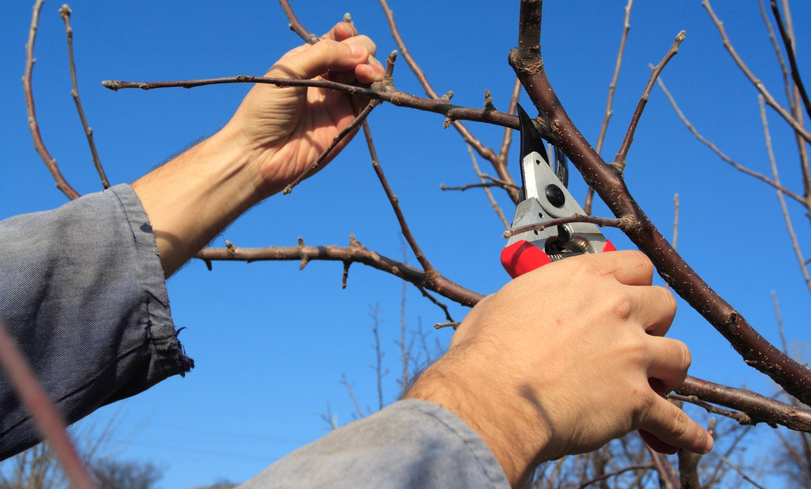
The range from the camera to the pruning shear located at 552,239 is 45 cm.
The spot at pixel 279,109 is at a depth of 54 cm.
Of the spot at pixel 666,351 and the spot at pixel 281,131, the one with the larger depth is the spot at pixel 281,131.
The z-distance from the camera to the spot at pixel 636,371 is 35 cm.
